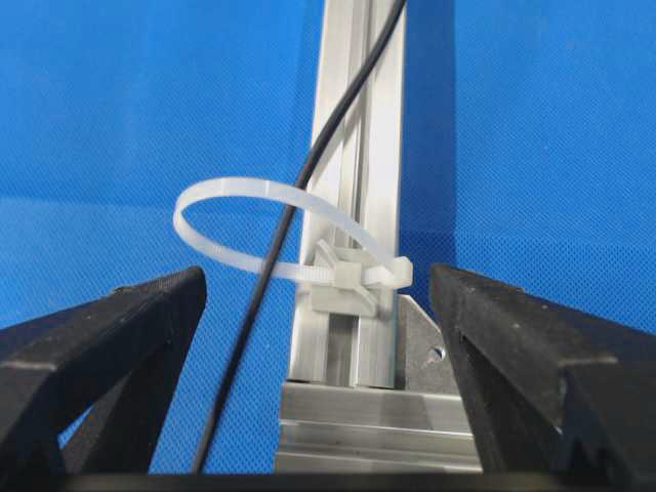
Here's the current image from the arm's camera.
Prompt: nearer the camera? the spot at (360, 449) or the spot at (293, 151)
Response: the spot at (360, 449)

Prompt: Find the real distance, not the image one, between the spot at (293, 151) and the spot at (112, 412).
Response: 15.2 centimetres

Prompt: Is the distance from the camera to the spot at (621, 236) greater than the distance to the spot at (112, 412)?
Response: yes

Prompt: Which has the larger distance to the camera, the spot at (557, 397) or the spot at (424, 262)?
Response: the spot at (424, 262)

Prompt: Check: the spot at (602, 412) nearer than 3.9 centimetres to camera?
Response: no

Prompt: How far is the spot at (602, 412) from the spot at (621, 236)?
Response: 17.6 centimetres

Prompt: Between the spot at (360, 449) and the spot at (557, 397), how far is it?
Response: 9.8 centimetres

